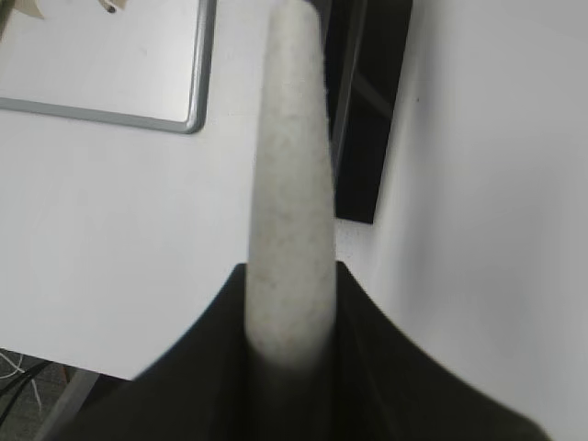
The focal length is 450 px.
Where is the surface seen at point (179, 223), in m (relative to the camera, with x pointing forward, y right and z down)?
(0.352, -0.091, 0.016)

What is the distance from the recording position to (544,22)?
305 mm

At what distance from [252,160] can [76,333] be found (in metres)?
0.204

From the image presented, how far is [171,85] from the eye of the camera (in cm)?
33.6

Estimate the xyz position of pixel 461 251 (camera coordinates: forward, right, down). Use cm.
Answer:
(32.8, 12.0, 3.5)

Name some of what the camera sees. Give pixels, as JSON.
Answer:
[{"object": "knife", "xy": [289, 165]}]

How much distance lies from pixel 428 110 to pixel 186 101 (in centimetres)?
17.7

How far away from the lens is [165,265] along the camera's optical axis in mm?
357

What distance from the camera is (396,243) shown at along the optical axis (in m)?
0.333

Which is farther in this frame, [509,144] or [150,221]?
[150,221]

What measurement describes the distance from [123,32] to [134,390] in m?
0.327

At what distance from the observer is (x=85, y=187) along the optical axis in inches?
14.11

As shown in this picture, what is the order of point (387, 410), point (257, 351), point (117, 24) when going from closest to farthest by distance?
point (387, 410), point (257, 351), point (117, 24)

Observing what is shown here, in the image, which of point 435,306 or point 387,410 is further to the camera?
point 435,306

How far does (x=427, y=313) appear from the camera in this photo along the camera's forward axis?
33.6 centimetres

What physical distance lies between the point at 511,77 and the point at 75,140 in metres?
0.325

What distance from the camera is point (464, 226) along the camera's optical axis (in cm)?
32.6

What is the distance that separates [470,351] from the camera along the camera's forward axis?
0.334 meters
